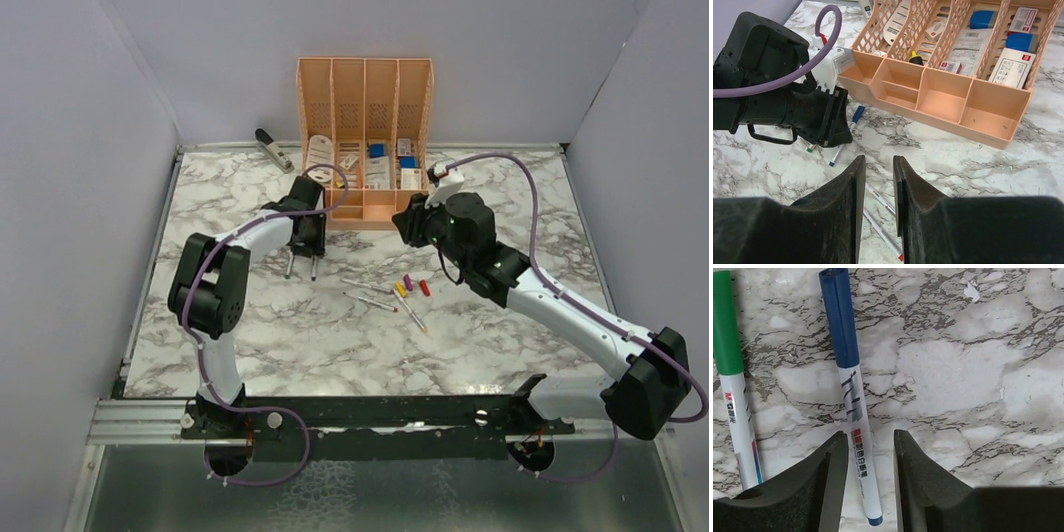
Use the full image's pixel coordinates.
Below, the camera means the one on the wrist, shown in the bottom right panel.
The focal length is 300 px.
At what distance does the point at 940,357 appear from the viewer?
15.1cm

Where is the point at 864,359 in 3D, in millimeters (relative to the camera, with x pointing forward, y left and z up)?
(145, 12, 19)

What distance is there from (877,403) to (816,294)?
0.059m

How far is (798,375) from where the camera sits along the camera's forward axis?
14.4cm

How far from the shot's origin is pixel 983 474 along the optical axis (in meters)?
0.186

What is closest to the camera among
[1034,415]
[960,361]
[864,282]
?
[864,282]

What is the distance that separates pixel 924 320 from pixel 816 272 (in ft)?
0.172

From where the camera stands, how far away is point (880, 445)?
0.548 feet

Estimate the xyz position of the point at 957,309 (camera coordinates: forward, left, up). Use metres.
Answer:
(0.142, -0.033, 0.042)

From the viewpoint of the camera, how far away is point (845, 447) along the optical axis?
13.7cm

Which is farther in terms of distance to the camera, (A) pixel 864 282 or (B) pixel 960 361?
(B) pixel 960 361

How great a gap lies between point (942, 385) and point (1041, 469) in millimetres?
93

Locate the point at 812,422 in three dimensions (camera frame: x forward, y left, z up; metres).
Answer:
(0.155, 0.039, -0.011)

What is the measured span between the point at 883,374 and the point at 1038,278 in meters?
0.086

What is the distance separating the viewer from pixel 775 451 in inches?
6.25

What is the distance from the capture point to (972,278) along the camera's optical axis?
0.137 m

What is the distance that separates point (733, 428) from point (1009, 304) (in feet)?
0.470

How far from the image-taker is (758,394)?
145mm

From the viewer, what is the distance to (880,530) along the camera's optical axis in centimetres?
19.4

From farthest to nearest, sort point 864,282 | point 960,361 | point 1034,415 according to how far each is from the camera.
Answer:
point 1034,415
point 960,361
point 864,282

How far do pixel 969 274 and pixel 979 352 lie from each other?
38mm

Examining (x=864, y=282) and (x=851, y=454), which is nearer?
(x=864, y=282)

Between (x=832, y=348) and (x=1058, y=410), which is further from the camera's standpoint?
(x=1058, y=410)
